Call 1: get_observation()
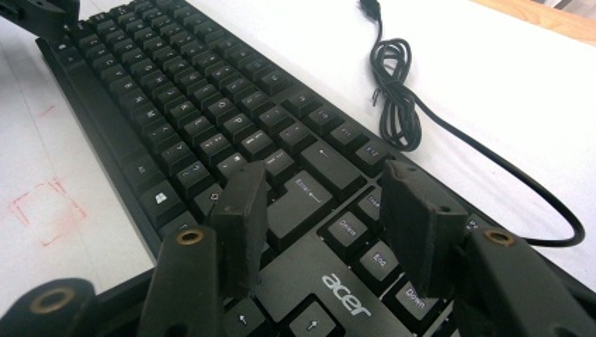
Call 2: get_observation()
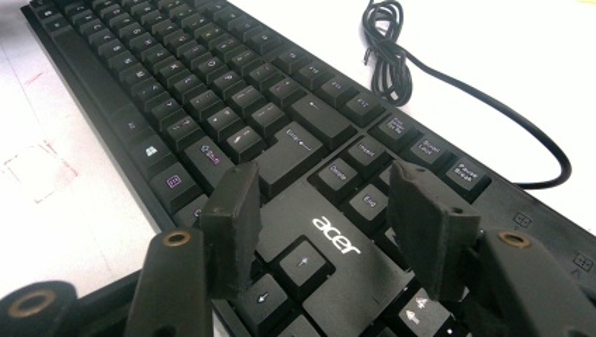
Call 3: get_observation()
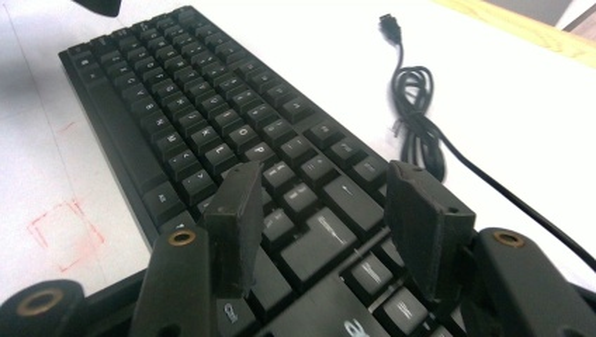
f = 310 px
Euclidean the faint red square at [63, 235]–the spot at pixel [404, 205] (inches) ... 7.2
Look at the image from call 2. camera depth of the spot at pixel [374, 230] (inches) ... 4.9
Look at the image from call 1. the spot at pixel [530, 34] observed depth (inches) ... 10.8
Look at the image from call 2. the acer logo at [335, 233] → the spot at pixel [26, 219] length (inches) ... 6.1
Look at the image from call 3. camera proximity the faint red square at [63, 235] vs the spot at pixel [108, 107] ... faint red square at [63, 235]
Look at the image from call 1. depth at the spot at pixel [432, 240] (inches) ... 2.8
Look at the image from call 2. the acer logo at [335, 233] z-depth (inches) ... 4.9
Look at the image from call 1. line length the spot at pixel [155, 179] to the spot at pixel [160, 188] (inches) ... 0.3
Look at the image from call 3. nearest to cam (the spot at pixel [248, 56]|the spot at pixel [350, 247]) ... spot at pixel [350, 247]
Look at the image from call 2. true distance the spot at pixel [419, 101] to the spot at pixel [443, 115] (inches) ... 0.7
